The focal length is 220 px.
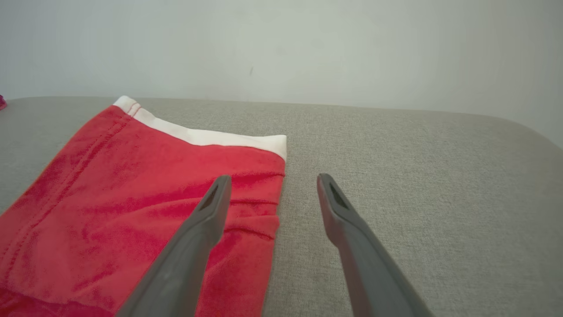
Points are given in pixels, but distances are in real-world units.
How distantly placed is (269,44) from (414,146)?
0.34m

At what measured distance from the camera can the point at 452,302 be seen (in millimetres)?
138

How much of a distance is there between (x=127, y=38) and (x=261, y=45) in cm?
29.9

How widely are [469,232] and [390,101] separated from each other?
37.6 centimetres

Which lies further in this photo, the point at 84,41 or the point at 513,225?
the point at 84,41

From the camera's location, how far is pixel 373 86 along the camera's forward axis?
45.7cm

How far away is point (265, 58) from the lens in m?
0.45

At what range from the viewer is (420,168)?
229mm

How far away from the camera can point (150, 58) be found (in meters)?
0.48

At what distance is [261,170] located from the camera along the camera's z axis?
0.17 meters

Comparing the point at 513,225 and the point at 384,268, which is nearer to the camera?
the point at 384,268

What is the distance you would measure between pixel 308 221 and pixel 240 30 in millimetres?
418

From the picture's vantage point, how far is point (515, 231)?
0.565 ft

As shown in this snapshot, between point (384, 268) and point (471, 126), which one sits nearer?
point (384, 268)

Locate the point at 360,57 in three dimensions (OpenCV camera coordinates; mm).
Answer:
(155, -235, 426)

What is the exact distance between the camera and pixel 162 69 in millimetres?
491

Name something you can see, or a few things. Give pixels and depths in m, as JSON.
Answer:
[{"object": "cloth", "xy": [273, 175], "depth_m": 0.181}]

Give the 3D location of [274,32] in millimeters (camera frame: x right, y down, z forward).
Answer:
(-16, -280, 417)
